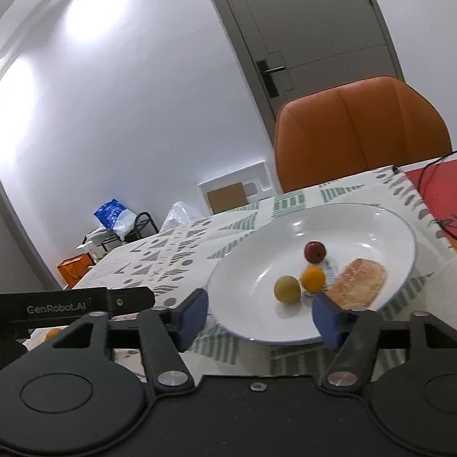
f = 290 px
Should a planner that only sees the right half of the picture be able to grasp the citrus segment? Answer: yes
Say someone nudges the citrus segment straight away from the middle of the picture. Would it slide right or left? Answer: right
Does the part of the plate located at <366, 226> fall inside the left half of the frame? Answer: no
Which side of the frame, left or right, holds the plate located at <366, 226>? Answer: right
